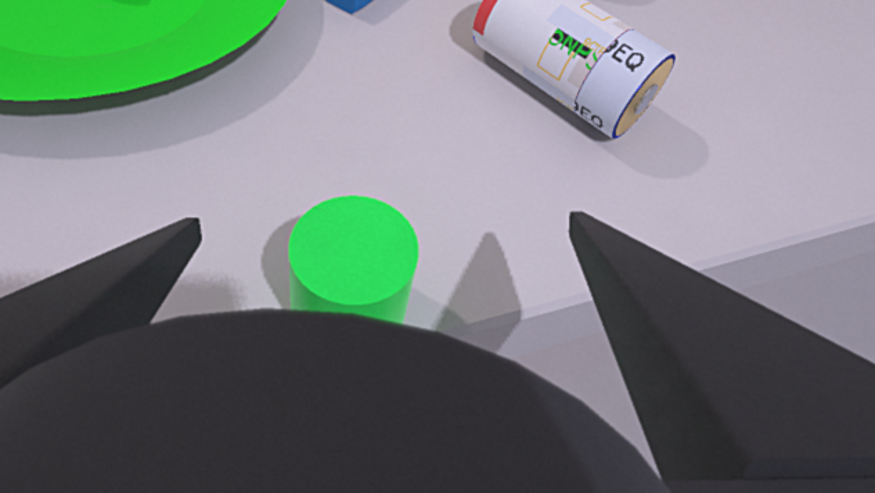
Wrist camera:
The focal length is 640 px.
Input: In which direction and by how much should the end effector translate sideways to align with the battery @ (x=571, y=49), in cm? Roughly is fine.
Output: Should be 5 cm right.
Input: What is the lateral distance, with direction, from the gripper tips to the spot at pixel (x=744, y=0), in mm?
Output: 152 mm right, roughly.
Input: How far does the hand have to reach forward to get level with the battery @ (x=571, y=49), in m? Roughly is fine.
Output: Approximately 0.07 m.
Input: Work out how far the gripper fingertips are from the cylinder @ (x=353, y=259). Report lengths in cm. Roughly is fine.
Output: It measures 1 cm.
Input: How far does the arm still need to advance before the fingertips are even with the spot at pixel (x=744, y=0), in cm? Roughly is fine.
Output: Still 17 cm.
